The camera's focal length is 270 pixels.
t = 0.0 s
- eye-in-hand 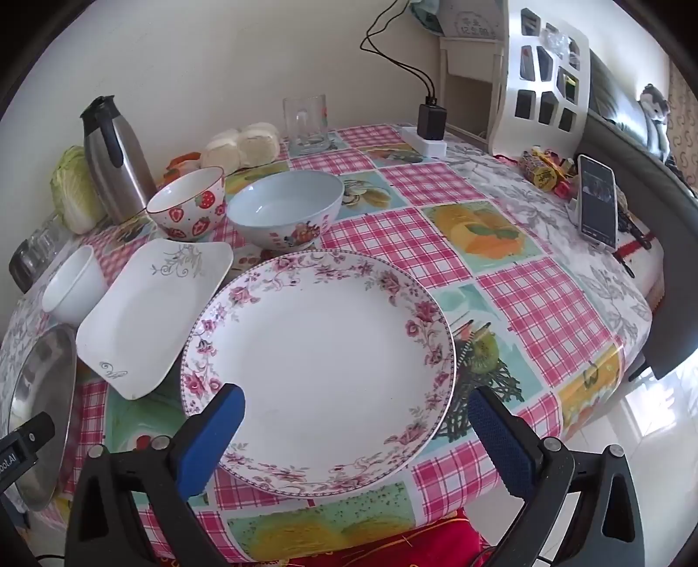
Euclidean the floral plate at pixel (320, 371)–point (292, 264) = 9.4 centimetres
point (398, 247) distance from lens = 26.2 centimetres
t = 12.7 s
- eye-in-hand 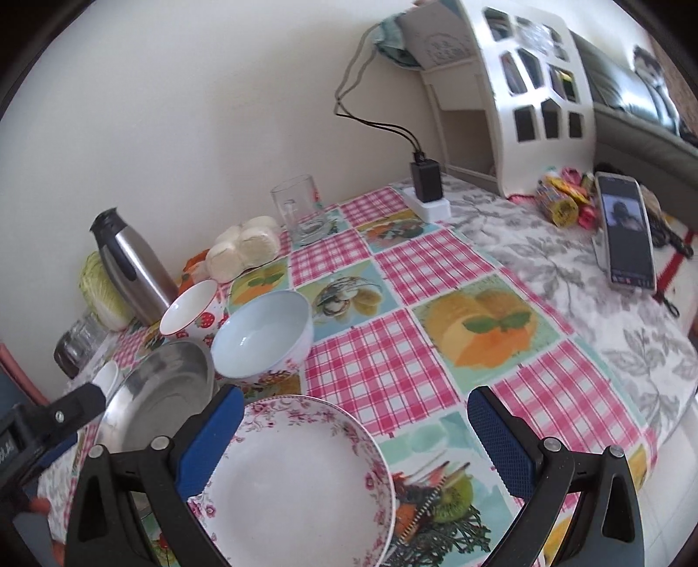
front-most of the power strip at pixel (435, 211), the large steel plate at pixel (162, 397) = the large steel plate
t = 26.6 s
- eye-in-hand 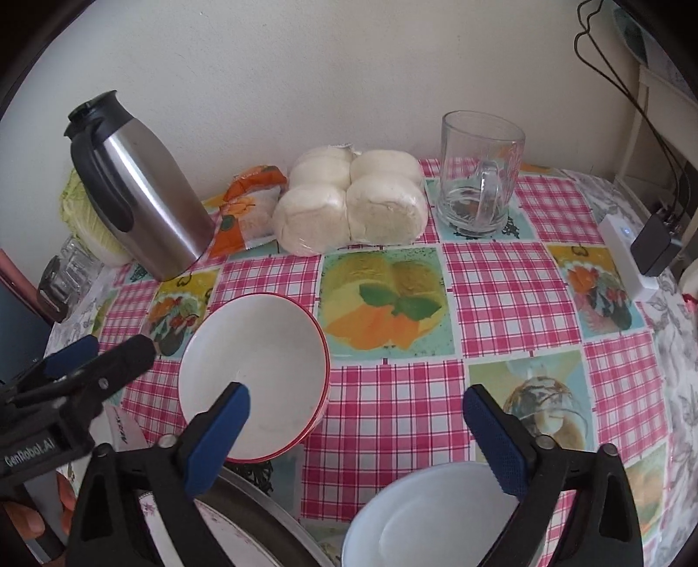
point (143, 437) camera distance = 19.6 centimetres
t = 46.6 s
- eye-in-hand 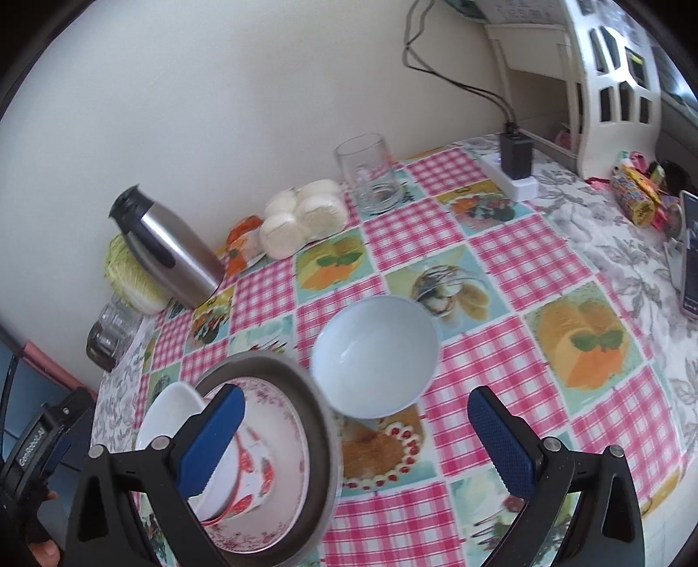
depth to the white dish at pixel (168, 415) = 18.1 centimetres
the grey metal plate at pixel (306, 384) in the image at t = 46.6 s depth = 22.1 centimetres
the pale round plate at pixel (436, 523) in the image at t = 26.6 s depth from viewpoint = 11.8 centimetres
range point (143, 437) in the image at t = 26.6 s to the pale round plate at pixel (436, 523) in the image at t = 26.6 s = 28.7 centimetres
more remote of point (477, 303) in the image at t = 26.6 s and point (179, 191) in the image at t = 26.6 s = point (179, 191) in the image at t = 26.6 s
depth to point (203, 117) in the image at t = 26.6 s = 29.9 centimetres
